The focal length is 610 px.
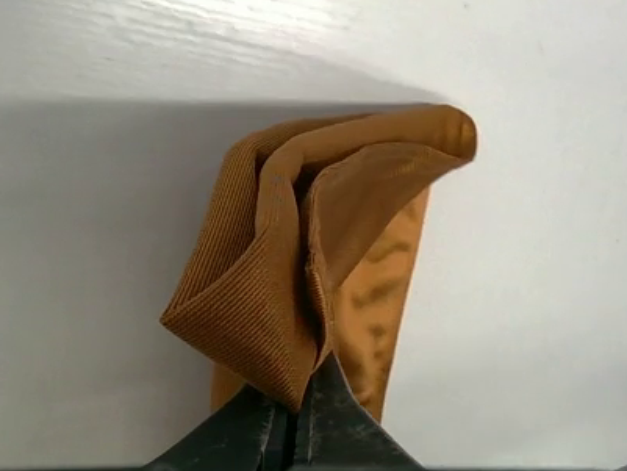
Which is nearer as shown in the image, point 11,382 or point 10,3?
point 10,3

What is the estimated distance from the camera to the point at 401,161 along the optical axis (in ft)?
0.83

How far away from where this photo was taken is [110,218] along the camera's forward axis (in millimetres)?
225

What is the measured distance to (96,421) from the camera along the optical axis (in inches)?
9.69

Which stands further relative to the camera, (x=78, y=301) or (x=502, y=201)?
(x=502, y=201)

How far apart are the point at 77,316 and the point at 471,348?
0.784ft

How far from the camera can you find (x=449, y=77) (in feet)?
0.96

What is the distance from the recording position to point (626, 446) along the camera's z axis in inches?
22.35

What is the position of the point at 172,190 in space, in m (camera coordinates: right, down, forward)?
(-0.053, -0.017, 0.235)

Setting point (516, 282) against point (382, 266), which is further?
point (516, 282)

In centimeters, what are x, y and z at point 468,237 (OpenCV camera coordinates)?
(8.5, 0.1, 33.7)

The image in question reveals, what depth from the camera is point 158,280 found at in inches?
9.56

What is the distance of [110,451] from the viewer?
0.25 meters

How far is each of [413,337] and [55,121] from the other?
216mm

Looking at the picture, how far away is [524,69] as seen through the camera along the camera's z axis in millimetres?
320

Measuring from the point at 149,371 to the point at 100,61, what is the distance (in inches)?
4.82

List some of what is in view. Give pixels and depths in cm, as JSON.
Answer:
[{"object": "cloth", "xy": [307, 241], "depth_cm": 14.0}]

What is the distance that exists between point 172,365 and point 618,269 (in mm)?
341
